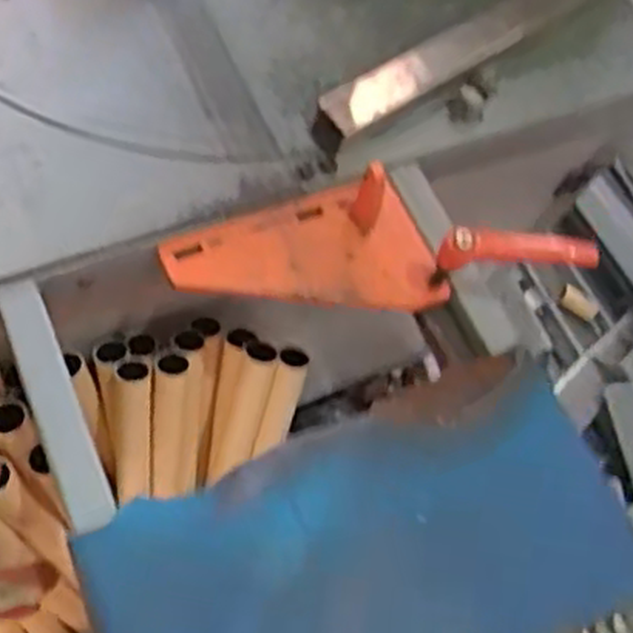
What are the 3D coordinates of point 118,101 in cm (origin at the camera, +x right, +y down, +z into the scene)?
(-14.1, -15.3, 60.8)

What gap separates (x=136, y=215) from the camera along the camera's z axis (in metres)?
0.57

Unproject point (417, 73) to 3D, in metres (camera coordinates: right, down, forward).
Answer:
(0.072, -0.174, 0.631)

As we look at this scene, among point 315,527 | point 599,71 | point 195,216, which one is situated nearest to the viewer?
point 315,527

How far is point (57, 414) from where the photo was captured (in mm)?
514

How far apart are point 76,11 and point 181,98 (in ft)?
0.35

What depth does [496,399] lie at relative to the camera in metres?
0.57

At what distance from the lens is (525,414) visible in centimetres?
56.9

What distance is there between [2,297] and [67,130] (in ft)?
0.43

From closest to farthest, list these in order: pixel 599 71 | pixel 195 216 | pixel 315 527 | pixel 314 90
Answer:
pixel 315 527 < pixel 195 216 < pixel 314 90 < pixel 599 71

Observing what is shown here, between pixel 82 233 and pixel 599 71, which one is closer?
pixel 82 233

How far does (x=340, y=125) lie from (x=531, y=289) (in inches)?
30.81

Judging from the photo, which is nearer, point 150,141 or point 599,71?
point 150,141

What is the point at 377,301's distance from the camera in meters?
0.59

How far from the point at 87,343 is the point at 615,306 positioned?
885mm

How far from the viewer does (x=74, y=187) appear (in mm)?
567

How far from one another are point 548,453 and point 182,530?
227 mm

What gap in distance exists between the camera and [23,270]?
1.752 ft

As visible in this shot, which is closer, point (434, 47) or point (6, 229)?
point (6, 229)

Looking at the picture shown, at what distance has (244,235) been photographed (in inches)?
23.33

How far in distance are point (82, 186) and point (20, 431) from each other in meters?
0.17

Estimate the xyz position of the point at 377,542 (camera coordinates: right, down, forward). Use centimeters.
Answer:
(3.3, 12.8, 52.0)

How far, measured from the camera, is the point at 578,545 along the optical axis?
54.0 cm
